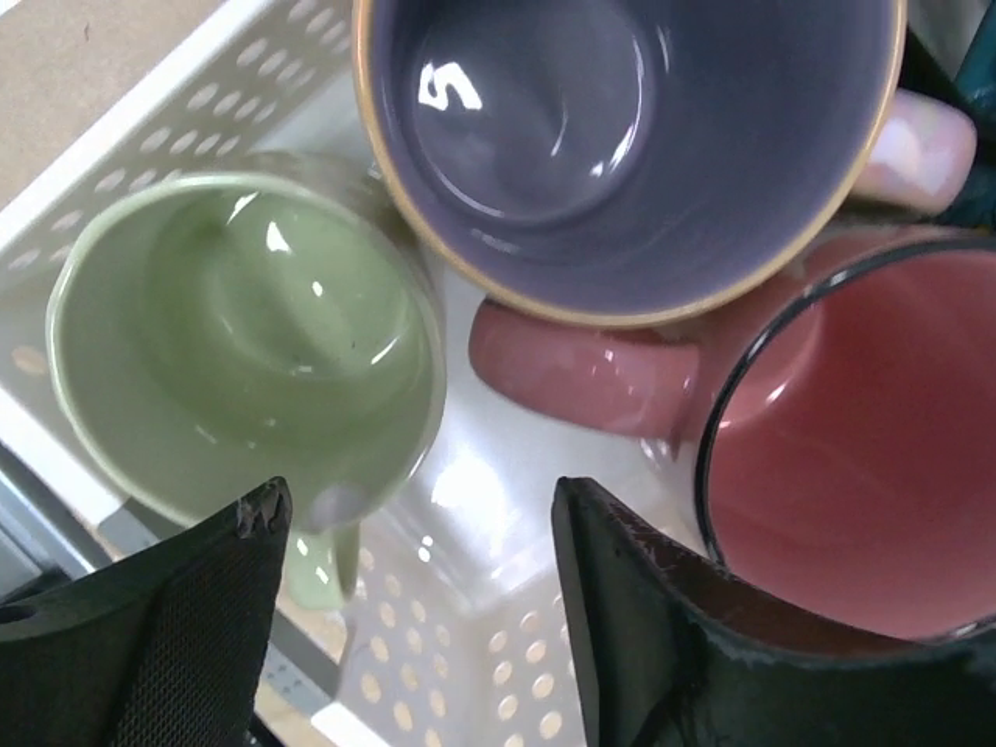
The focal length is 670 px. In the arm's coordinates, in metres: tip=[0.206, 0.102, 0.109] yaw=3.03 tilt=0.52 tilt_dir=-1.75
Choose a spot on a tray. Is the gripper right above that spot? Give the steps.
Tray: pixel (453, 676)
Going straight down, the gripper lands at: (436, 366)
Error right in the image ≈ 0.006 m
Error up in the image ≈ -0.107 m
Image right, in the arm's axes = (cos(yaw), sin(yaw)) = (cos(3.03), sin(3.03)) = (-0.994, 0.111)
Image up, in the arm's axes = (-sin(yaw), cos(yaw)) = (-0.111, -0.994)
Move = error right × image right + error up × image up = 0.006 × (-0.994, 0.111) + (-0.107) × (-0.111, -0.994) = (0.006, 0.107) m
Target = tip + move = (0.206, 0.102) + (0.006, 0.107) = (0.212, 0.209) m
Distance to move = √(0.006² + 0.107²) = 0.107 m
Lined up (within 0.02 m)? 0.107 ≥ 0.02, so no
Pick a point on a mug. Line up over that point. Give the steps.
Mug: pixel (248, 333)
Going straight down, the gripper lands at: (436, 366)
Error right in the image ≈ -0.064 m
Error up in the image ≈ 0.014 m
Image right, in the arm's axes = (cos(yaw), sin(yaw)) = (cos(3.03), sin(3.03)) = (-0.994, 0.111)
Image up, in the arm's axes = (-sin(yaw), cos(yaw)) = (-0.111, -0.994)
Move = error right × image right + error up × image up = -0.064 × (-0.994, 0.111) + 0.014 × (-0.111, -0.994) = (0.062, -0.021) m
Target = tip + move = (0.206, 0.102) + (0.062, -0.021) = (0.268, 0.081) m
Distance to move = √(0.062² + (-0.021)²) = 0.065 m
Lined up already (within 0.02 m)? 0.065 ≥ 0.02, so no
